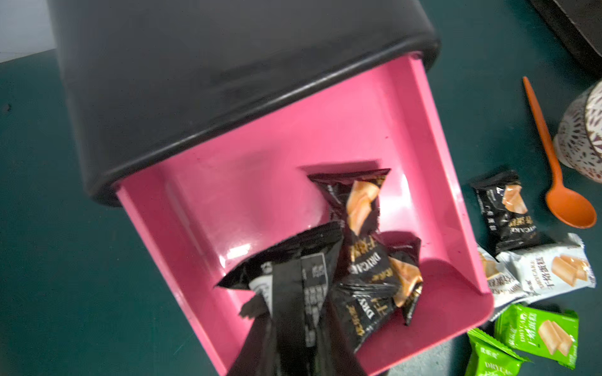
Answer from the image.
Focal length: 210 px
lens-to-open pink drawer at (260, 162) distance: 14.5 cm
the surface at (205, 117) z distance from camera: 9.2 cm
